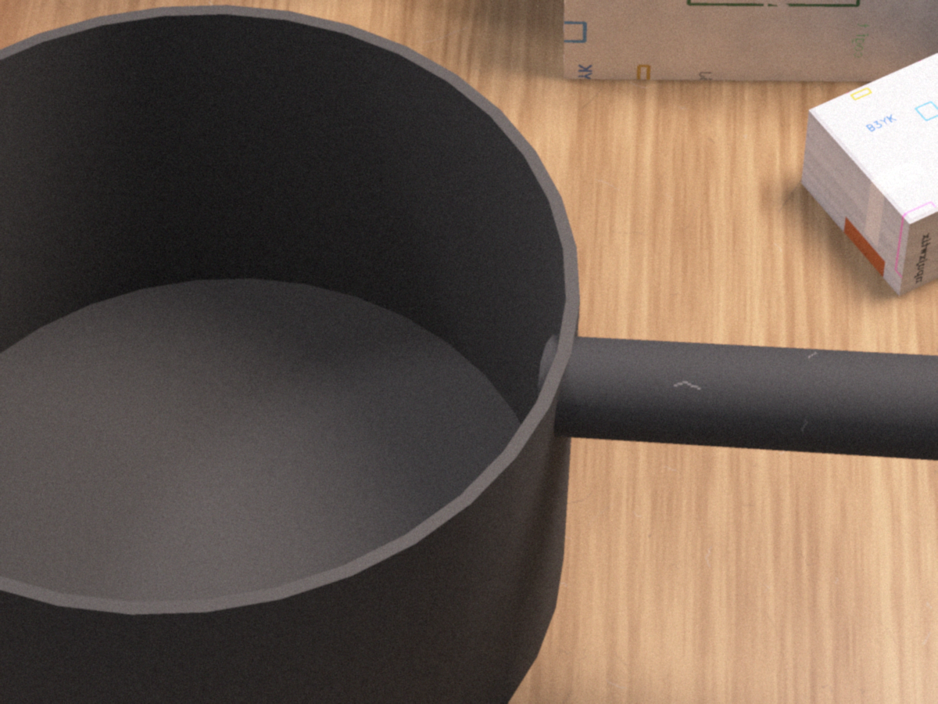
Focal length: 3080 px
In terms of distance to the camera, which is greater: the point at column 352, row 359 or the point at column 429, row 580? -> point at column 352, row 359
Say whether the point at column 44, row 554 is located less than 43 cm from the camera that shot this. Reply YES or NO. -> NO.
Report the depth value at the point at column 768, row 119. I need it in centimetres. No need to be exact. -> 82
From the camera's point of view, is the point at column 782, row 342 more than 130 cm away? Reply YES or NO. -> NO.
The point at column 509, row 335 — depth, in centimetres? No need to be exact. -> 73
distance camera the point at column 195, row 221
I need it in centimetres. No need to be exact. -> 76
